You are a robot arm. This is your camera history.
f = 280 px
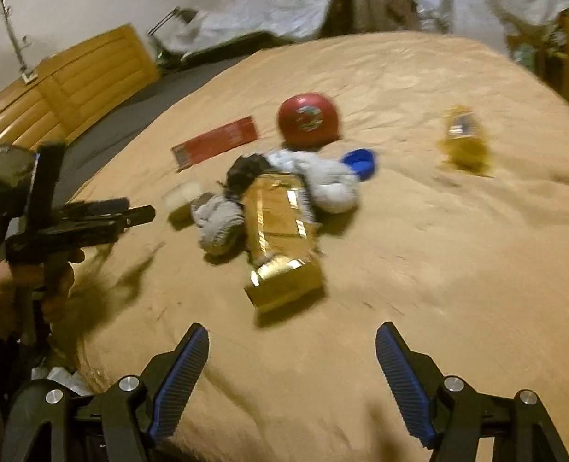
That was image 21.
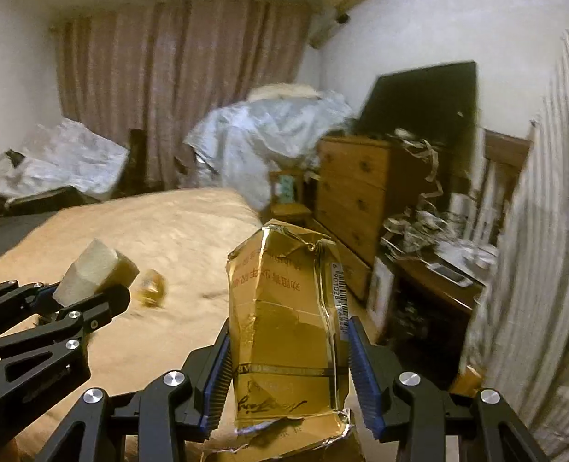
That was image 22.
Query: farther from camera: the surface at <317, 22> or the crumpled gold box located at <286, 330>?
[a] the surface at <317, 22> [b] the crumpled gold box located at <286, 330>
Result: [a] the surface at <317, 22>
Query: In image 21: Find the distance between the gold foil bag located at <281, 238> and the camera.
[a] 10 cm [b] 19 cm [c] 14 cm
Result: [b] 19 cm
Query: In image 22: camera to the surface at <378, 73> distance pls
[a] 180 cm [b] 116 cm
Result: [a] 180 cm
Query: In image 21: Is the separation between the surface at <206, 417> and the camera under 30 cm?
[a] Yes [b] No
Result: [a] Yes
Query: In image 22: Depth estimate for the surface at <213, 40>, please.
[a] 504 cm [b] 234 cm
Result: [b] 234 cm
